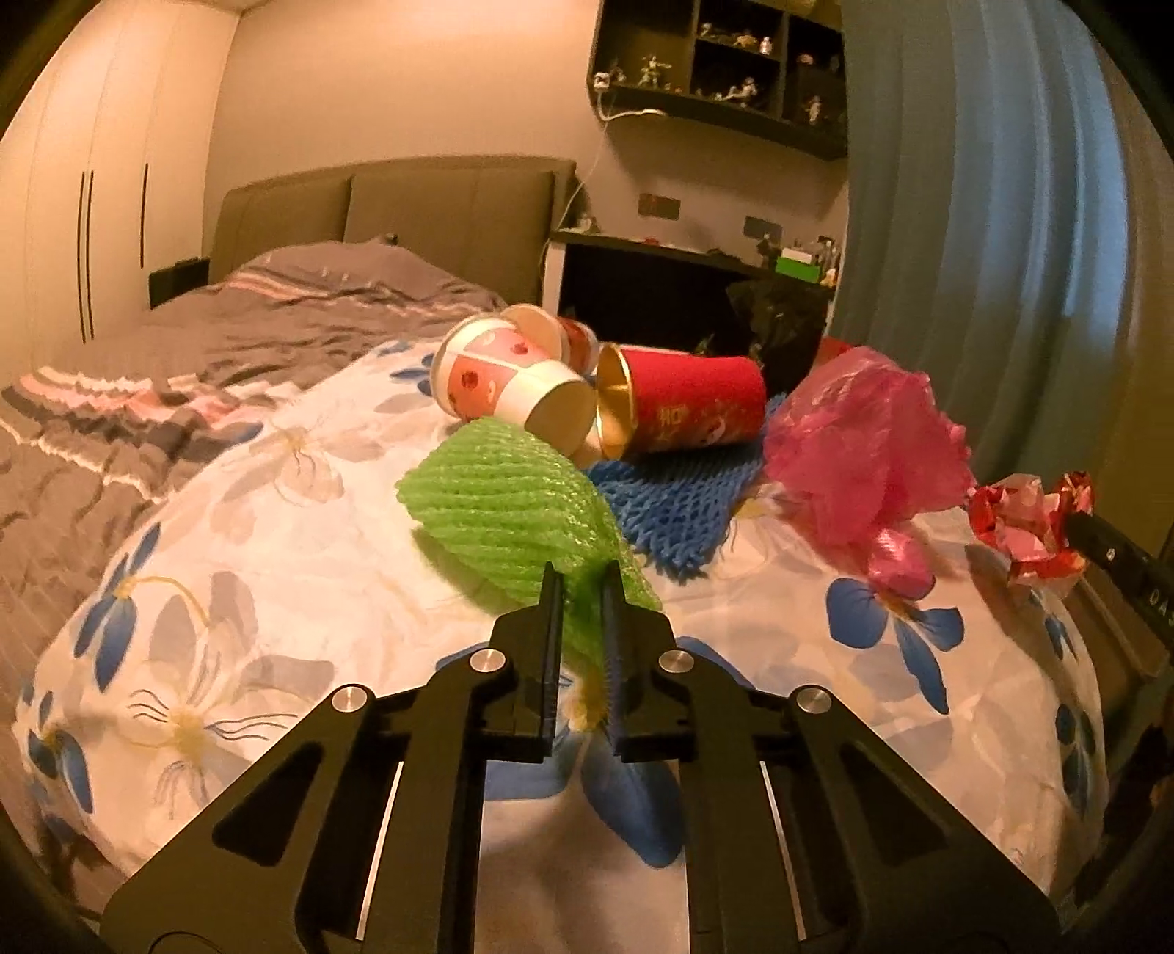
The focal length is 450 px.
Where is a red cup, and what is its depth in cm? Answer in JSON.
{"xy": [658, 398], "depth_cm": 20.9}
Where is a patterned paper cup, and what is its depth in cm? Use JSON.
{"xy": [486, 369], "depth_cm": 23.0}
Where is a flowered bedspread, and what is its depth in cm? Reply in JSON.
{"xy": [283, 577], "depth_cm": 15.8}
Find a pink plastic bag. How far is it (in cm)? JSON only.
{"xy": [862, 448], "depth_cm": 16.8}
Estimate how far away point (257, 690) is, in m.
0.115
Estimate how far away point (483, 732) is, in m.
0.062
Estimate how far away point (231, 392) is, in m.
0.580
